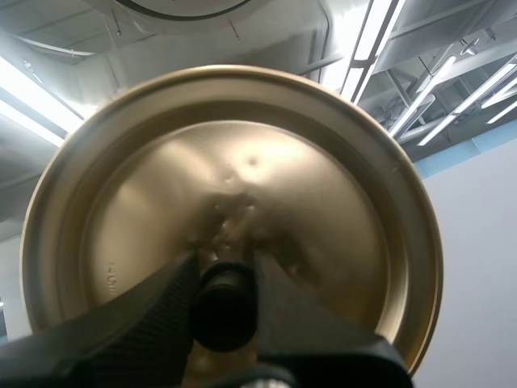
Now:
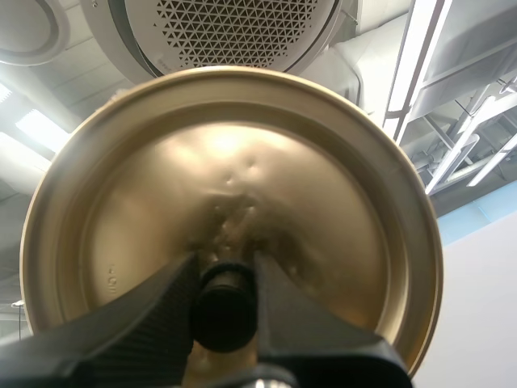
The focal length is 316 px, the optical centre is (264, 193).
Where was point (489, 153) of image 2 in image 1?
[441, 115]
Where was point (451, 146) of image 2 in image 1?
[408, 104]
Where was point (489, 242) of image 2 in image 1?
[432, 191]
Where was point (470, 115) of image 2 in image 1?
[430, 74]
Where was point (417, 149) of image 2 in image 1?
[376, 105]
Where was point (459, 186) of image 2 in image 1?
[409, 144]
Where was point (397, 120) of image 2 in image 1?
[361, 70]
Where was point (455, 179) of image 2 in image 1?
[407, 137]
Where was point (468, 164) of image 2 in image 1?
[421, 124]
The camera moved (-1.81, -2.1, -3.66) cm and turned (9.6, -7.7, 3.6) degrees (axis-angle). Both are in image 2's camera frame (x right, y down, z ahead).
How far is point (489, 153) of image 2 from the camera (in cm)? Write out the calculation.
In image 1: (441, 115)
Lens distortion: small
Corrected for the turn = (441, 115) rotated by (-9.6, 7.7, -3.6) degrees = (491, 152)
Parallax in x = 491 − 489 = 2 px, too small to triangulate
Estimated depth ≈ 505.4 cm
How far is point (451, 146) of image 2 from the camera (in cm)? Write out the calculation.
In image 1: (408, 104)
Lens distortion: small
Corrected for the turn = (408, 104) rotated by (-9.6, 7.7, -3.6) degrees = (452, 144)
Parallax in y = 144 − 146 = -2 px, too small to triangulate
Estimated depth ≈ 437.4 cm
